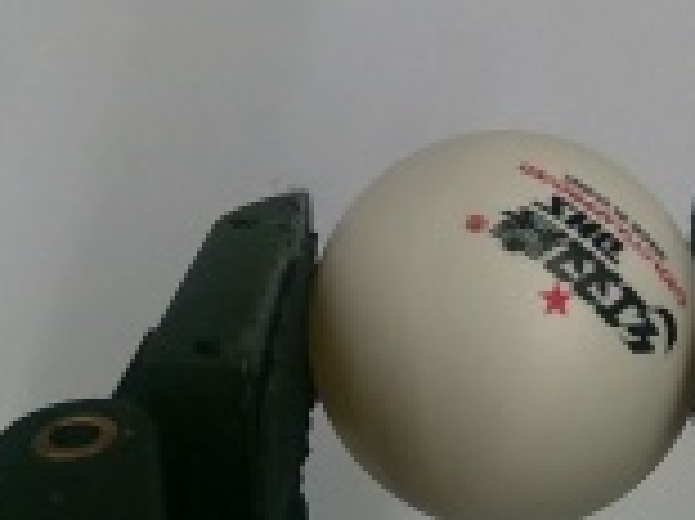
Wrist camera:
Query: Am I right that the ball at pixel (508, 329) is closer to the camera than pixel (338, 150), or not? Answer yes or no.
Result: yes
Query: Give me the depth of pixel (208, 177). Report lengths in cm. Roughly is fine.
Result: roughly 28 centimetres
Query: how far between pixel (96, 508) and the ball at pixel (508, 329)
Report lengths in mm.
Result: roughly 31 millimetres
